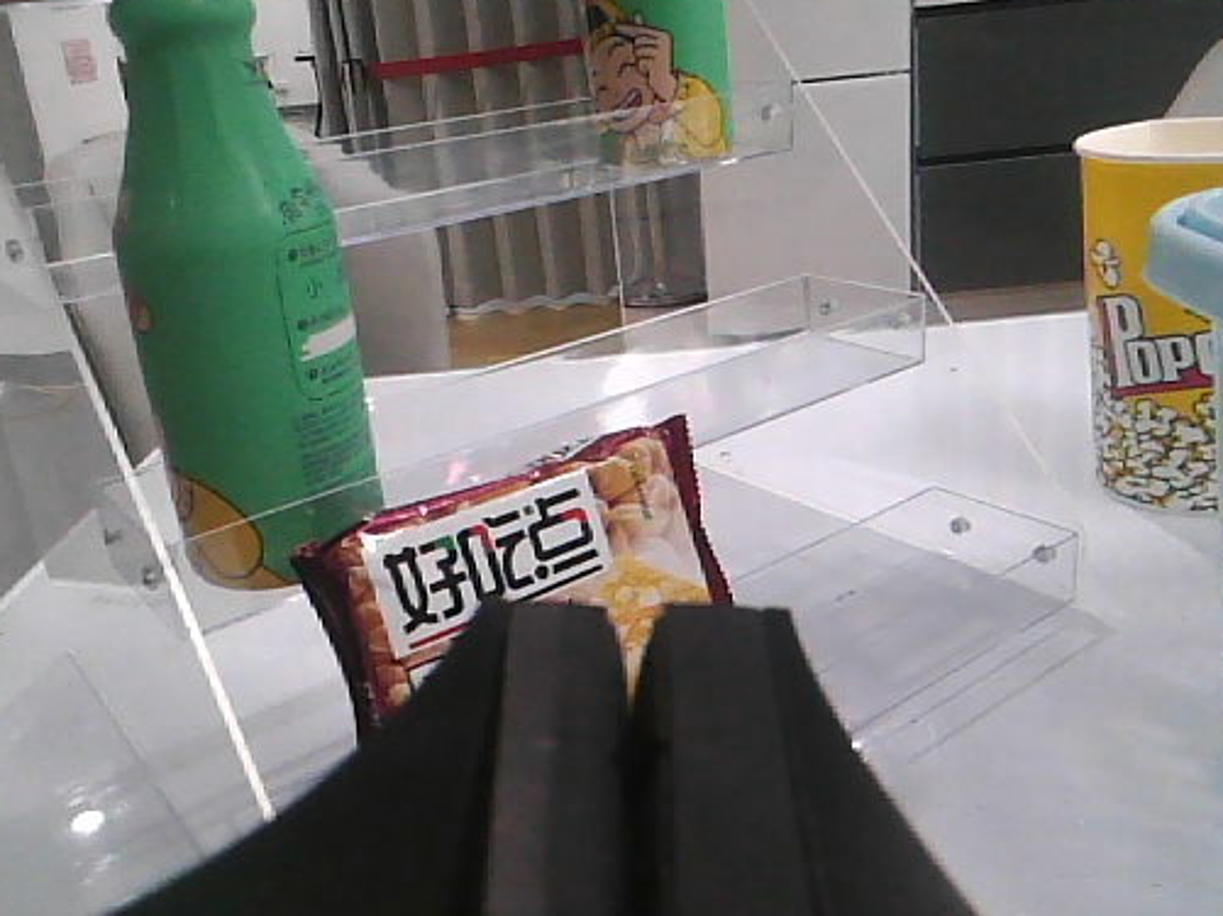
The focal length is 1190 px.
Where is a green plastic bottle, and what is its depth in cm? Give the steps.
Location: (225, 225)
Edge pixels: (119, 257), (332, 215)
Size in the image = √((332 - 119)² + (257 - 215)²) = 217 px
Actual size ≈ 6.2 cm
Distance from the camera = focal length · actual size / size in the image = 1190 · 6.2 / 217 = 34.0 cm
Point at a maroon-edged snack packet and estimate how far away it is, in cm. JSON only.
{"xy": [594, 526], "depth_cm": 38.9}
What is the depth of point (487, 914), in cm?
7.2
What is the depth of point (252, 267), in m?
0.350
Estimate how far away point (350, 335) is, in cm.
38.3
